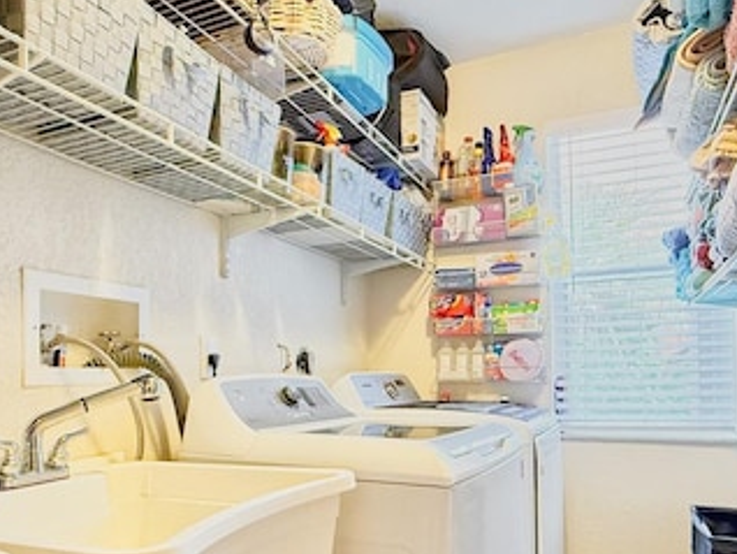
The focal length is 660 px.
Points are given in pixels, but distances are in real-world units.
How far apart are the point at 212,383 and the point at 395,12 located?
6.29ft

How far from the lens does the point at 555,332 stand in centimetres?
313

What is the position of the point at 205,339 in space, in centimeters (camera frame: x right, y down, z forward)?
(-53, 21, 211)

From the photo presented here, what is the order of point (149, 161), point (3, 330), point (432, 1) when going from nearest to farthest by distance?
point (3, 330) < point (149, 161) < point (432, 1)

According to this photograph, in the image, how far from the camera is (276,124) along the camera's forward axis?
194cm

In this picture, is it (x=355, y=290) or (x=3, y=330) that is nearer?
(x=3, y=330)

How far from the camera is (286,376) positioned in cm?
204

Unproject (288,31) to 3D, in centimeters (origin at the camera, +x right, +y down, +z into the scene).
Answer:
(-22, -65, 184)

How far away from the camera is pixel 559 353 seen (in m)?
3.11

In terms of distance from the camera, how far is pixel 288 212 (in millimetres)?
2129

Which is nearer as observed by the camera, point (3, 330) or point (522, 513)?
point (3, 330)

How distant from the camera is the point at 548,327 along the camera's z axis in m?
3.09

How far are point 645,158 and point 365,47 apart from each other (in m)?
1.49

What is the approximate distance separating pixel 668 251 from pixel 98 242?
2.23m

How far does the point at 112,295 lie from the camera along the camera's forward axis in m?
1.74

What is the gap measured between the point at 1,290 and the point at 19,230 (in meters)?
0.15

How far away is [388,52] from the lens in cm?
257

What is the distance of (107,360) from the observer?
1597 millimetres

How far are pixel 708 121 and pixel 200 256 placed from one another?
58.5 inches

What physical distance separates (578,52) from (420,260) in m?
1.18

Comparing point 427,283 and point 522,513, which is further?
point 427,283

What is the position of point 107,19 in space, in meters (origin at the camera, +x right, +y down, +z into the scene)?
(-0.50, -0.49, 1.29)

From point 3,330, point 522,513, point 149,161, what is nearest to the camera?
point 3,330
